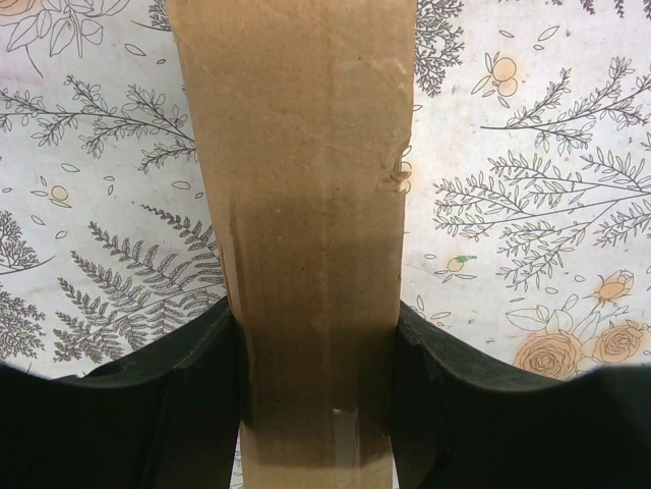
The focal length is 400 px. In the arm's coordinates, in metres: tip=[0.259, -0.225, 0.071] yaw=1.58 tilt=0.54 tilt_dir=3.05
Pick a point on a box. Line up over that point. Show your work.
Box: pixel (305, 183)
Where the gripper would land: (313, 296)
Error right in the picture ≈ -0.004 m
Error up in the picture ≈ 0.049 m
Picture right, in the arm's axes = (cos(yaw), sin(yaw)) = (cos(1.58), sin(1.58)) = (-0.009, 1.000)
Picture up, in the arm's axes = (-sin(yaw), cos(yaw)) = (-1.000, -0.009)
Move = error right × picture right + error up × picture up = -0.004 × (-0.009, 1.000) + 0.049 × (-1.000, -0.009) = (-0.049, -0.004) m
Goal = tip + move = (0.259, -0.225) + (-0.049, -0.004) = (0.210, -0.229) m
Length of the move = √((-0.049)² + (-0.004)²) = 0.049 m
Already lined up (within 0.02 m)? 0.049 ≥ 0.02, so no
